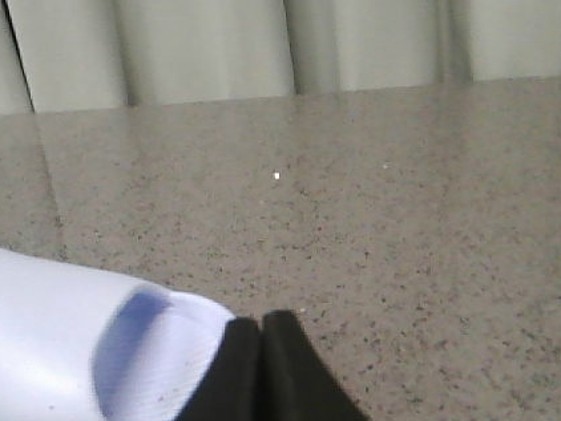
* **nearer of the spot at pixel (x=475, y=341) and the spot at pixel (x=403, y=179):** spot at pixel (x=475, y=341)
* **viewer distance to the spot at pixel (x=80, y=389) (inches):** 7.8
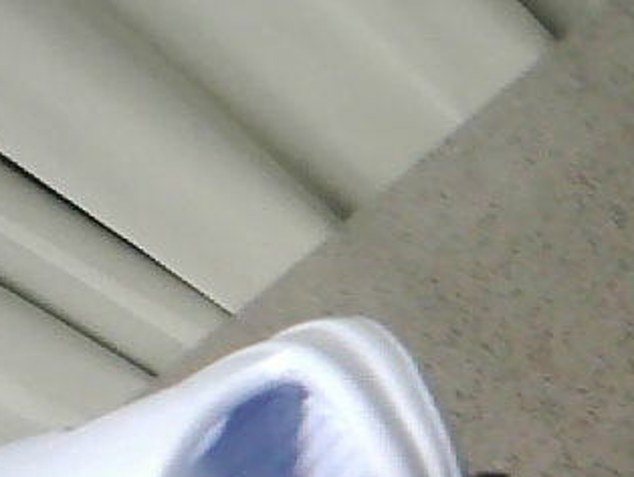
* **nearer of the spot at pixel (x=43, y=263) and the spot at pixel (x=350, y=302):** spot at pixel (x=350, y=302)
* **viewer distance to the spot at pixel (x=530, y=45) (inches):** 21.0
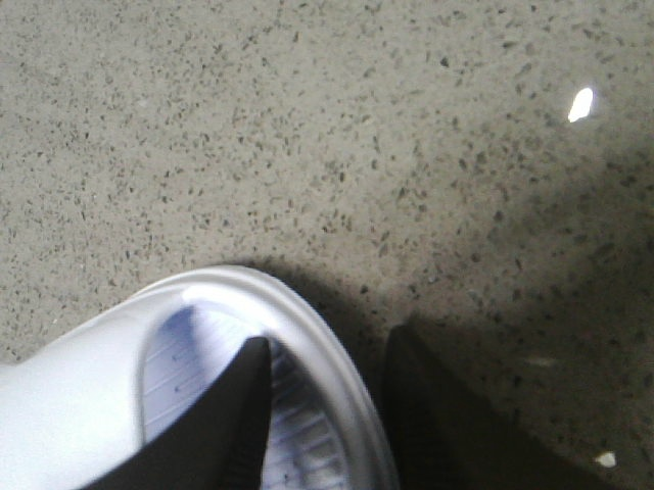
* **nearer of the spot at pixel (x=170, y=49) and the spot at pixel (x=351, y=463):** spot at pixel (x=351, y=463)
* **viewer distance to the spot at pixel (x=604, y=86) (inches):** 4.6
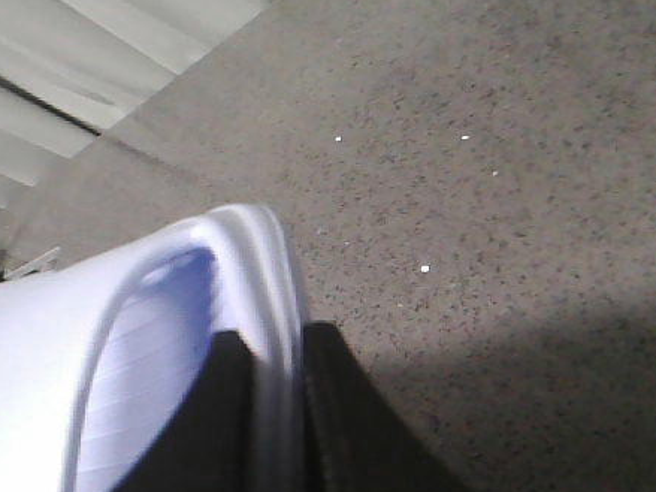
* **nearer of the spot at pixel (x=576, y=395) and the spot at pixel (x=283, y=395):** spot at pixel (x=283, y=395)
* **viewer distance to the spot at pixel (x=469, y=63) (inches):** 17.2
